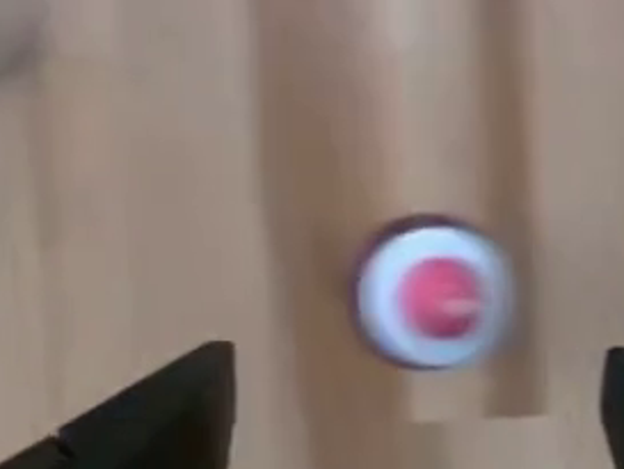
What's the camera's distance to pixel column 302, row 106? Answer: Looks like 9.7 inches.
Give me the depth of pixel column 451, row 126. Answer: Its depth is about 9.6 inches.
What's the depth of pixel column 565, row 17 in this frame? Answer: That's 9.7 inches.
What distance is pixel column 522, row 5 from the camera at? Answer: 9.7 inches from the camera.
